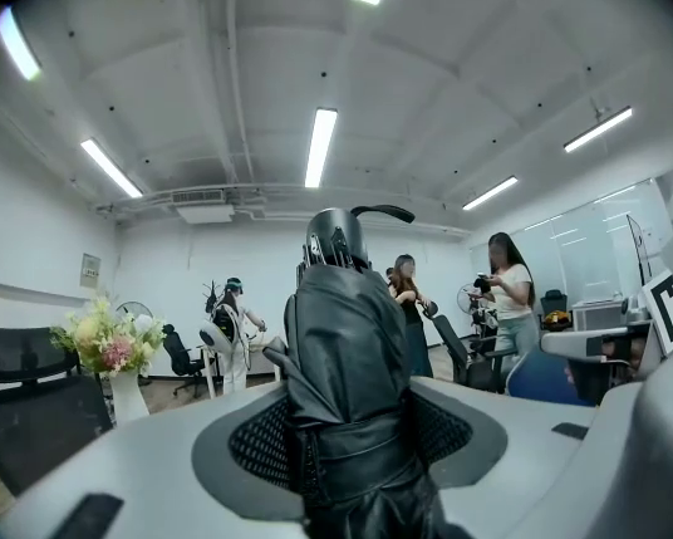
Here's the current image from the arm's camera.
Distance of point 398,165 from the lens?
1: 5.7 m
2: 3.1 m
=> 2
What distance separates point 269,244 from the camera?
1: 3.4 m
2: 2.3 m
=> 1
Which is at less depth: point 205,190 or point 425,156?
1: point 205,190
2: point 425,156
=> 1
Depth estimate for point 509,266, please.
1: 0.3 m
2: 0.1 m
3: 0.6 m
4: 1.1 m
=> 4
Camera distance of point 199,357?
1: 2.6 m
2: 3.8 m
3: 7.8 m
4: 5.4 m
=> 1
